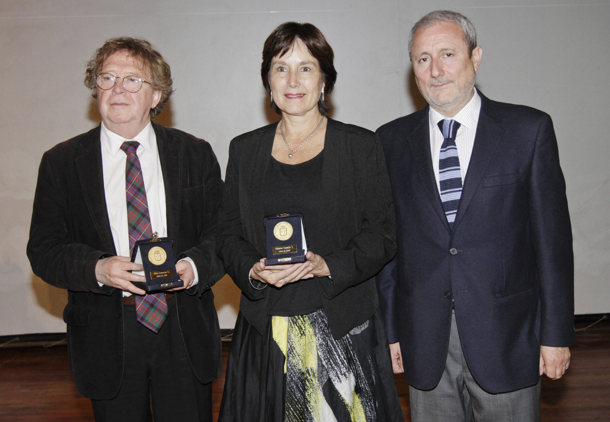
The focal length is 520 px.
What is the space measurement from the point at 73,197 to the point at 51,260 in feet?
0.84

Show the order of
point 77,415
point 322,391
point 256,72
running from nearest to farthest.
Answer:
point 322,391, point 77,415, point 256,72

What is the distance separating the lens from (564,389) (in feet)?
11.8

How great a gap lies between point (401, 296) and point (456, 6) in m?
3.52

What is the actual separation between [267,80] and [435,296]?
1.08 metres

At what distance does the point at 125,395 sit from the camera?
196 centimetres

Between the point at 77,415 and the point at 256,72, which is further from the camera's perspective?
the point at 256,72

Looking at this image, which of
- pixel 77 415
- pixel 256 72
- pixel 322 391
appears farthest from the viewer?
pixel 256 72

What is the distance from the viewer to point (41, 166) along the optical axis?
210 centimetres

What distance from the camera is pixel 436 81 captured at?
196 cm

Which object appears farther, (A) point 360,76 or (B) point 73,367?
(A) point 360,76

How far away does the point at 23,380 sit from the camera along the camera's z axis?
4094 mm

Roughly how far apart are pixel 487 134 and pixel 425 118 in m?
0.28

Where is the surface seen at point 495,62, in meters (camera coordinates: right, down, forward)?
(1.72, -1.35, 4.68)

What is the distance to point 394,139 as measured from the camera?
212 centimetres

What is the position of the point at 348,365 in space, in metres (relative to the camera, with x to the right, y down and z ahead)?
(0.16, 0.57, 1.90)

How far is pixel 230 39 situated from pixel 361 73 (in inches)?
47.8

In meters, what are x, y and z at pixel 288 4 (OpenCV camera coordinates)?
(-0.15, -1.86, 4.64)

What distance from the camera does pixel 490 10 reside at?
4.62 m

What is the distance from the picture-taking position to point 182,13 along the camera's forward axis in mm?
4590

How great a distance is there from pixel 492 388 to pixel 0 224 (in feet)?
15.0

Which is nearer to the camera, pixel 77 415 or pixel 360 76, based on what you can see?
pixel 77 415

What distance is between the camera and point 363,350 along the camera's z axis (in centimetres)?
193
